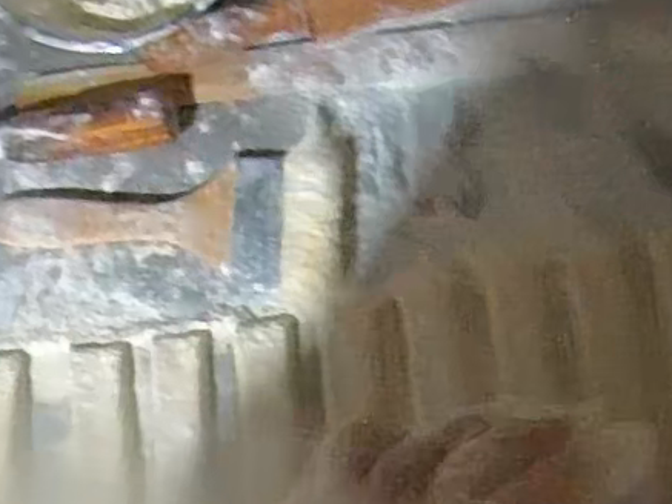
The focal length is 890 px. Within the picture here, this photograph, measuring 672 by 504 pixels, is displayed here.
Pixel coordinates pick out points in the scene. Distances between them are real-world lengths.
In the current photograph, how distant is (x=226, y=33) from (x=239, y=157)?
6.5cm

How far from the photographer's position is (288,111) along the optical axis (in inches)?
18.97

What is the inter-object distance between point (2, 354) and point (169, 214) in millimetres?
117

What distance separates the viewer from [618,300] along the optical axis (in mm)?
456

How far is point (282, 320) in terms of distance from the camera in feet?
1.554

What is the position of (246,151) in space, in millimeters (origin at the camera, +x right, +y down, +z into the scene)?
(-48, -55, 486)

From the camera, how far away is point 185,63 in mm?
469

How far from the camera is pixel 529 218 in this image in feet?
1.566

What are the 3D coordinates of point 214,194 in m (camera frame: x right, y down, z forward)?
(-0.065, -0.031, 0.480)

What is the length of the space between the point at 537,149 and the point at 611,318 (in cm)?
10.1

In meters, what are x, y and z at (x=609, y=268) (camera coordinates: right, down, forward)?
(0.143, 0.008, 0.462)

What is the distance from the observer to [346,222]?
0.473 m

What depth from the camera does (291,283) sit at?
0.475m

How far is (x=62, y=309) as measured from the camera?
484 millimetres

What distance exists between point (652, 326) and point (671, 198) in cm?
6.9

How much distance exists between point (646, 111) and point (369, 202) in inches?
6.20

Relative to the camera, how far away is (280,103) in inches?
18.97

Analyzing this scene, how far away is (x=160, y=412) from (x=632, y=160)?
285 mm
